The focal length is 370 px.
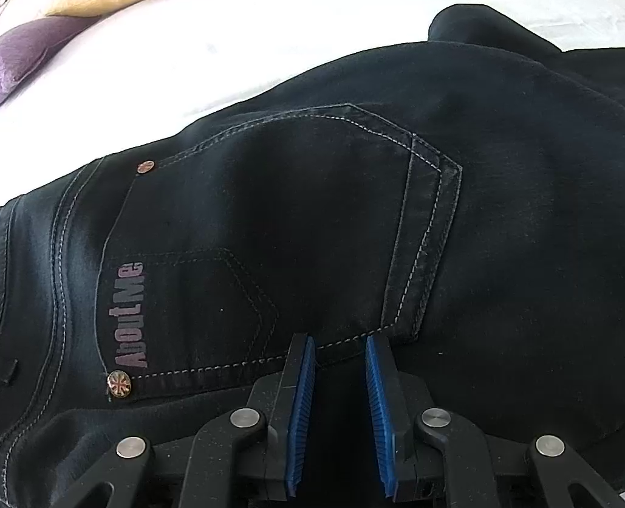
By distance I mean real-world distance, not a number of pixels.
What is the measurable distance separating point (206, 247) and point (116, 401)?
64 mm

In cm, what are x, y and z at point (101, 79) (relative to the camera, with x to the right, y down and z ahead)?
(-25.9, -20.9, 36.2)

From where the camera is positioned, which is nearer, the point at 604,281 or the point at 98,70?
the point at 604,281

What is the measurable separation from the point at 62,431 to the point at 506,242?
0.180 metres

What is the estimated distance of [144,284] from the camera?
12.4cm

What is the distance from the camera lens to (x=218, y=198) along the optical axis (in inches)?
5.83

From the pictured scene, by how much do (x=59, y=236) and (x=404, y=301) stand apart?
153 mm

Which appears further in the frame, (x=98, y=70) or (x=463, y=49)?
(x=98, y=70)

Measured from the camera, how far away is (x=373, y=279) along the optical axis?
130 millimetres

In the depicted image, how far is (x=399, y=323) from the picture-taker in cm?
12.2

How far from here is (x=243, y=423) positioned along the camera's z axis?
7.3 centimetres

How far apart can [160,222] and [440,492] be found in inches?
5.34

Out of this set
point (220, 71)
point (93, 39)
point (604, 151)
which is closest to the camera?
point (604, 151)

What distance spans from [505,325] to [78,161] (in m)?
0.324

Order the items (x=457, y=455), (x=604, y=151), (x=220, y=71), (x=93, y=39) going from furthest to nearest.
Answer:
(x=93, y=39), (x=220, y=71), (x=604, y=151), (x=457, y=455)

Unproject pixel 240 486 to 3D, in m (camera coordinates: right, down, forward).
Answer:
(-0.014, 0.044, 0.060)

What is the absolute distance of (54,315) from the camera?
0.127m

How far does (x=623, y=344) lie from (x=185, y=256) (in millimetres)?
164

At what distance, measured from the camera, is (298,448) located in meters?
0.073

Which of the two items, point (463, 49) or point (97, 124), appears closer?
point (463, 49)

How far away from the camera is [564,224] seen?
12.4 centimetres

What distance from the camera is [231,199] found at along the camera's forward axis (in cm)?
14.8

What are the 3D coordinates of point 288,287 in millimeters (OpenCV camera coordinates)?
(-8, 11, 126)
